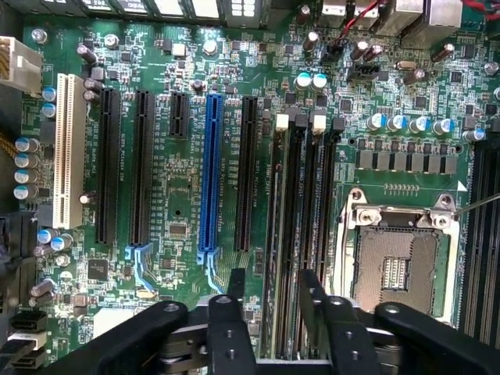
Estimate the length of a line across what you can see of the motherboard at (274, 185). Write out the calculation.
Actual size ≈ 27.0 cm
Opposite edges: (16, 189), (471, 182)
Apparent size = sqrt((471 - 16)^2 + (189 - 182)^2) = 455 px
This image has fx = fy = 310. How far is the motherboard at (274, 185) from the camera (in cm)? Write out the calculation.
Distance from the camera = focal length * actual size / apparent size = 310 * 27.0 / 455 = 18.4 cm
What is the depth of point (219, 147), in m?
0.180
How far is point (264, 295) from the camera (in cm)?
18.7
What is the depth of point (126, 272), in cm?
18.5
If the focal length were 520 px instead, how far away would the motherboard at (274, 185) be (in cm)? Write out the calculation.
Distance from the camera = focal length * actual size / apparent size = 520 * 27.0 / 455 = 30.9 cm
